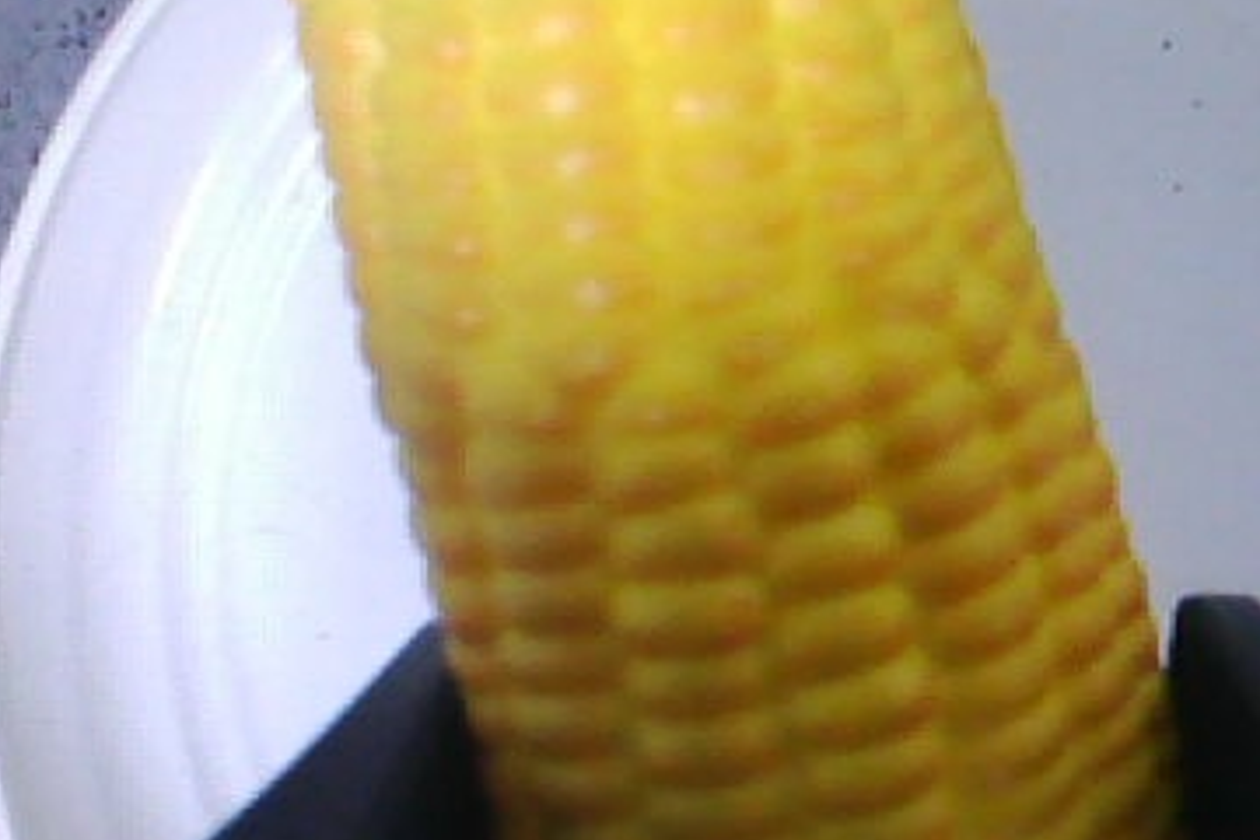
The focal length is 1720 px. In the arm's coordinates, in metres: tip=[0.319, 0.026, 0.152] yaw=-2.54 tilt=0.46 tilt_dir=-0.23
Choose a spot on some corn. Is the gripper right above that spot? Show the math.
Corn: pixel (729, 383)
Spot straight below the gripper: (835, 727)
Offset right in the image ≈ 0.000 m
Offset up in the image ≈ 0.027 m
Image right, in the arm's axes = (cos(yaw), sin(yaw)) = (cos(-2.54), sin(-2.54)) = (-0.824, -0.566)
Image up, in the arm's axes = (-sin(yaw), cos(yaw)) = (0.566, -0.824)
Move = offset right × image right + offset up × image up = 0.000 × (-0.824, -0.566) + 0.027 × (0.566, -0.824) = (0.015, -0.022) m
New position = tip + move = (0.319, 0.026) + (0.015, -0.022) = (0.334, 0.004) m
Length of the move = √(0.015² + (-0.022)²) = 0.027 m
Lined up (within 0.02 m)? 0.027 ≥ 0.02, so no
